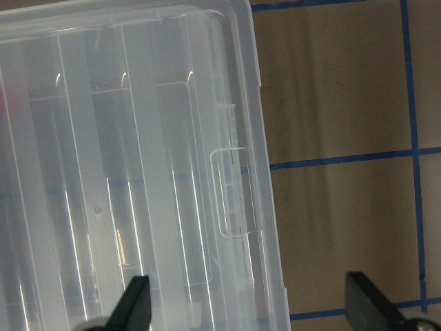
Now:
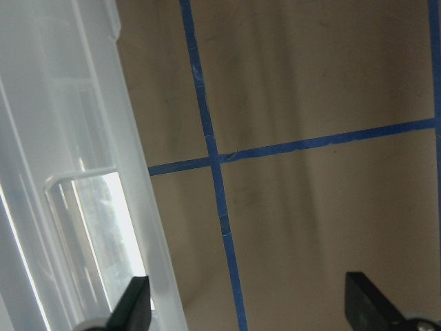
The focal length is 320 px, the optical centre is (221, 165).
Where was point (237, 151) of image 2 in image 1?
[278, 163]
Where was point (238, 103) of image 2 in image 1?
[281, 130]
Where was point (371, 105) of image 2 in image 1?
[369, 137]
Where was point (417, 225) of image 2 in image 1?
[401, 224]
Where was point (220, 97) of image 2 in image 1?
[269, 126]
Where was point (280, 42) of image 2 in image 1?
[310, 93]
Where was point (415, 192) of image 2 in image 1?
[399, 200]
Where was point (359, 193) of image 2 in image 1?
[360, 198]
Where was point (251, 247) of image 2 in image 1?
[283, 233]
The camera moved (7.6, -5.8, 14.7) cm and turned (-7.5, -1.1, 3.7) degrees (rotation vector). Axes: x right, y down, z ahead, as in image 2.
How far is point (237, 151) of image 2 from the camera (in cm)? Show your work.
Match in image 1: (278, 163)
Lens distortion: small
Without the rotation = (278, 163) rotated by (7.5, 1.1, -3.7) degrees = (283, 117)
Disparity in x = 283 - 237 = 46 px
Pixels from centre = 283 - 221 = 62 px
Depth = (focal length · move right - pixels from centre · move ahead) / disparity = (320 · 7.6 - 62 · 14.7) / 46 = (2432 - 911.4) / 46 = 1520.6 / 46 = 33.1 cm
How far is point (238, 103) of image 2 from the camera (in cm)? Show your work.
Match in image 1: (281, 130)
Lens distortion: small
Without the rotation = (281, 130) rotated by (7.5, 1.1, -3.7) degrees = (285, 82)
Disparity in x = 285 - 238 = 47 px
Pixels from centre = 285 - 221 = 64 px
Depth = (focal length · move right - pixels from centre · move ahead) / disparity = (320 · 7.6 - 64 · 14.7) / 47 = (2432 - 940.8) / 47 = 1491.2 / 47 = 31.7 cm
